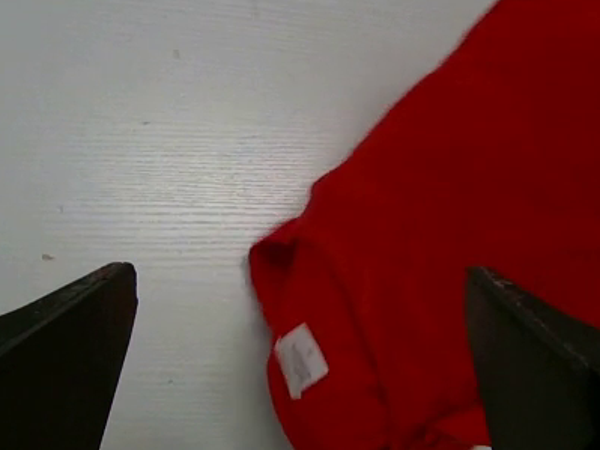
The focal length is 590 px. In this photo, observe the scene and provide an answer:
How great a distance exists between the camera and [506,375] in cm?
11.4

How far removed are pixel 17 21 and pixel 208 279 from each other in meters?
0.203

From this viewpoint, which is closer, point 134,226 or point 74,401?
point 74,401

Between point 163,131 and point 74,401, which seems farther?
point 163,131

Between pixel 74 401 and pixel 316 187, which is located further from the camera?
pixel 316 187

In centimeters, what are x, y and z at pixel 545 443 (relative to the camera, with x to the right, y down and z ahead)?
(4.0, 3.5, 9.5)

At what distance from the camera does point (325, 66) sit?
1.341ft

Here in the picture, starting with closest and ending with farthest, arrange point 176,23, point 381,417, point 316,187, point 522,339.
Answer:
1. point 522,339
2. point 381,417
3. point 316,187
4. point 176,23

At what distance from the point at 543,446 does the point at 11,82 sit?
1.213 feet

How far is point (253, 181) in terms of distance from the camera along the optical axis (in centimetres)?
38.6

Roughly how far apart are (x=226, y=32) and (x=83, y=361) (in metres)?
0.320

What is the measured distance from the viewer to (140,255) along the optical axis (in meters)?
0.366

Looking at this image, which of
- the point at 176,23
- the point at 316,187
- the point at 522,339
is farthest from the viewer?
the point at 176,23

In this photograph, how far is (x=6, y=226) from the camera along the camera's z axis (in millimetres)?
354

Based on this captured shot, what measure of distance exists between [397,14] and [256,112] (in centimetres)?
13.2

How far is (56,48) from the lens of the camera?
375 millimetres

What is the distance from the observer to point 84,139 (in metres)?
0.370

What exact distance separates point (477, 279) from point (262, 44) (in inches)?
12.02

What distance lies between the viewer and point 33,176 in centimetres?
36.1

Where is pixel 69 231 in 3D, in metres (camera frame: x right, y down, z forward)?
(-0.139, 0.003, 0.360)

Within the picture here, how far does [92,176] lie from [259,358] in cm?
15.3

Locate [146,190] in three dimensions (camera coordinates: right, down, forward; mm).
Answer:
(-96, -22, 372)

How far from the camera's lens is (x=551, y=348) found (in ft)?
0.300
